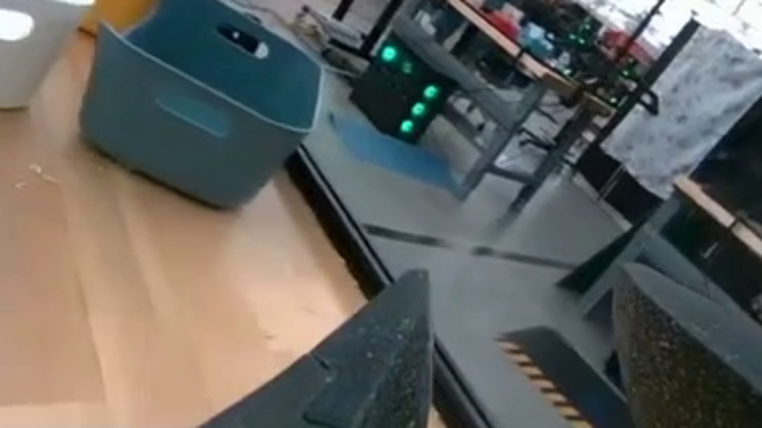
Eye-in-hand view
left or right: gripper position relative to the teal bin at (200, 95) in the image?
right

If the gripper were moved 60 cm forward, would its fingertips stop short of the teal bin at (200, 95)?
No

